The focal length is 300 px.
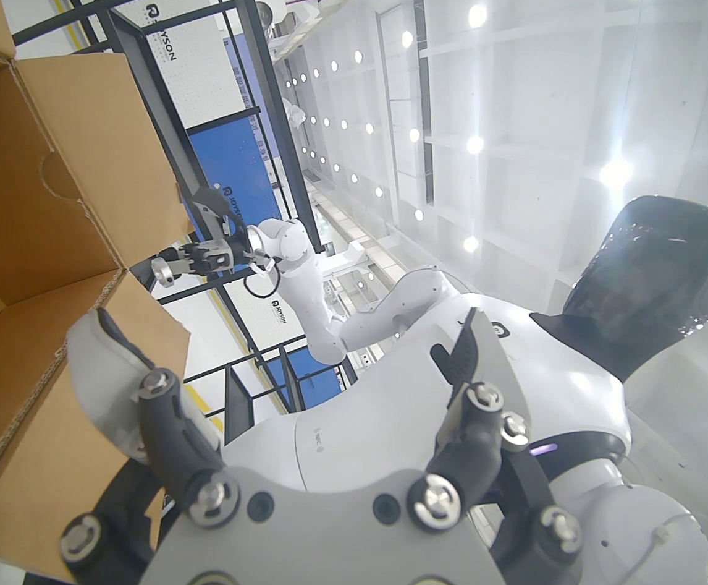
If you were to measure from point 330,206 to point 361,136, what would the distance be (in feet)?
5.820

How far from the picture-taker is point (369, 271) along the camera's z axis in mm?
6479

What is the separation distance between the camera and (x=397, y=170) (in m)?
5.837

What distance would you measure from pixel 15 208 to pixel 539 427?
2.041 ft

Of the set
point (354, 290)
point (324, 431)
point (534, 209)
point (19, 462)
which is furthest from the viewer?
point (354, 290)

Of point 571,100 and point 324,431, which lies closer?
point 324,431

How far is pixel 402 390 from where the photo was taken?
0.439 meters

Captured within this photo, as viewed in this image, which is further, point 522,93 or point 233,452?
point 522,93

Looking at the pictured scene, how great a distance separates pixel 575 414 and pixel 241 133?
9.807 ft

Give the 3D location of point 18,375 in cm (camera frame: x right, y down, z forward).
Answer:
(-24.7, 6.1, 18.0)

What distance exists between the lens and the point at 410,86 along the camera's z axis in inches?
191.08

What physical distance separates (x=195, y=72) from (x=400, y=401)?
9.597ft

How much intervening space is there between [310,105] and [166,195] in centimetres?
794.3

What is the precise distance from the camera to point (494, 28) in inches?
135.65

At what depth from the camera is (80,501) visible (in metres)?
0.151

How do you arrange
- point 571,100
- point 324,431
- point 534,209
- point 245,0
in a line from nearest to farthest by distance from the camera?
point 324,431
point 245,0
point 571,100
point 534,209

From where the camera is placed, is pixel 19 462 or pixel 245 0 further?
pixel 245 0

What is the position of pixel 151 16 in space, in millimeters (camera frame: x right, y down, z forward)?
(-1492, -2070, 1944)

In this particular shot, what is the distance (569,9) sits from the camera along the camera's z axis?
2778 millimetres

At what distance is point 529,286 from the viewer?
447.1 centimetres

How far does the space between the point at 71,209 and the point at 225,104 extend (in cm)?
270.3

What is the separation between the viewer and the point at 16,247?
276 millimetres

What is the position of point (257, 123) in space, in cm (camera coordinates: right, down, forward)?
(-85.8, -151.5, 257.9)
